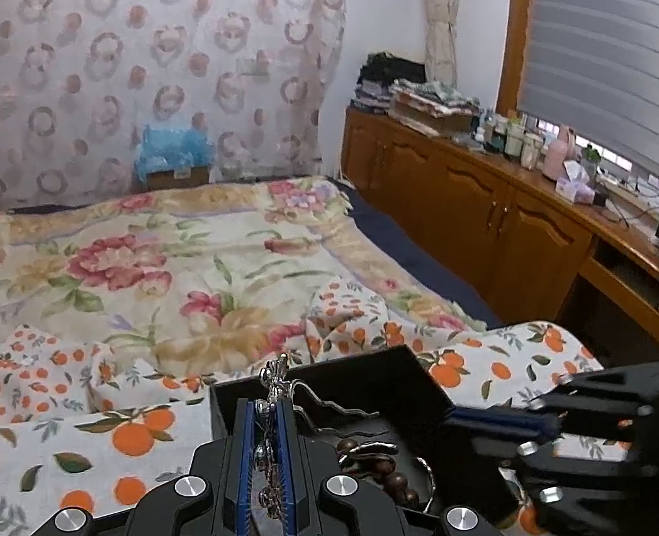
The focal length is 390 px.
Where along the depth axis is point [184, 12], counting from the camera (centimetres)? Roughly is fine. approximately 148 centimetres
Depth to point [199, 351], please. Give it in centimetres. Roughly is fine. approximately 65 centimetres
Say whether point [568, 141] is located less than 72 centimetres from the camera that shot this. nope
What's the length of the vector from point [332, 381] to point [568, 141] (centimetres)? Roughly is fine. approximately 157 centimetres
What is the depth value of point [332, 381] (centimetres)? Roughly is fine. approximately 23 centimetres
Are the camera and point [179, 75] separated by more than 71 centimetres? yep
